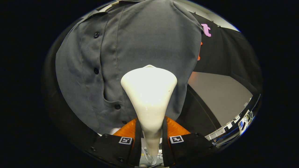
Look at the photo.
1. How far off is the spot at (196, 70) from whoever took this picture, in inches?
36.4 inches
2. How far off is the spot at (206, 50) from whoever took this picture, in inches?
28.9 inches
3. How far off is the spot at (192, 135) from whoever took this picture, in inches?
2.2 inches
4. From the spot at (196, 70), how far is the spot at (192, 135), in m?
1.104 metres
